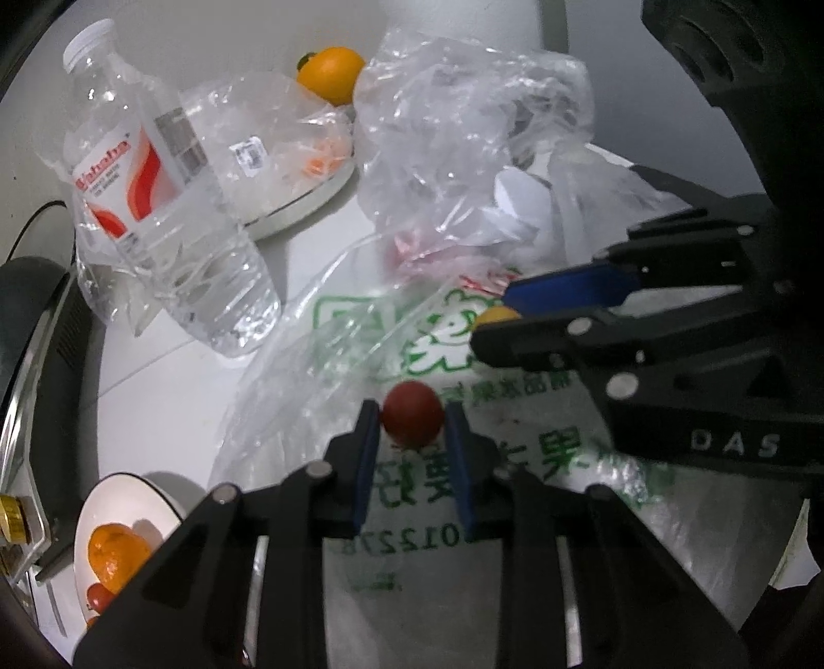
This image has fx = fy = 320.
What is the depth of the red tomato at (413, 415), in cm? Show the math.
True size ≈ 2.5 cm
Edges: (390, 392), (435, 437)
Size in pixels = √((435 − 390)² + (437 − 392)²) = 64 px
Depth = focal length × true size / size in pixels = 320 × 2.5 / 64 = 12.5 cm
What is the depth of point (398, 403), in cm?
11.7
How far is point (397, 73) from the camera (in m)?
0.119
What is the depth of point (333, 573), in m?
0.103
